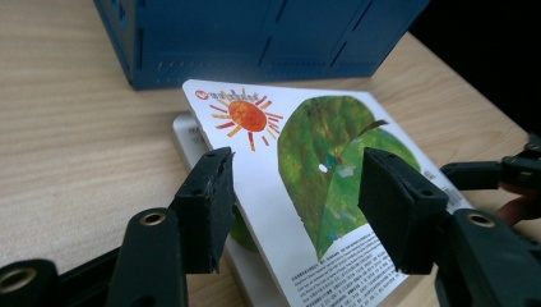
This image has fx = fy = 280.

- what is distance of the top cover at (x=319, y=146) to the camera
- It's roughly 16.9 cm from the lens.
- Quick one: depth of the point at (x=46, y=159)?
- 12.2 cm or so.
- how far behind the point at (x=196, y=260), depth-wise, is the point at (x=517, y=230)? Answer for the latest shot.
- Estimated 16.5 cm.
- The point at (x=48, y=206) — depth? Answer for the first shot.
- The depth is 11.2 cm.
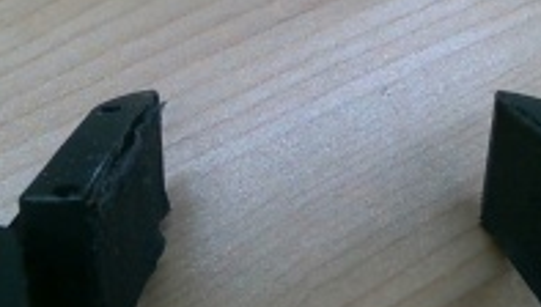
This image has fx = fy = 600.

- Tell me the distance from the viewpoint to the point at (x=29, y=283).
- Close to 6.5 cm.
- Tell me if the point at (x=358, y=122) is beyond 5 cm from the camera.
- Yes
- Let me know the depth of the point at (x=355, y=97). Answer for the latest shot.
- That's 11.9 cm.
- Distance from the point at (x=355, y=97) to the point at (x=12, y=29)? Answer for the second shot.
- Estimated: 7.5 cm.
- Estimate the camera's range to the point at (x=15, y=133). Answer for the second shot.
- Maybe 11.5 cm.
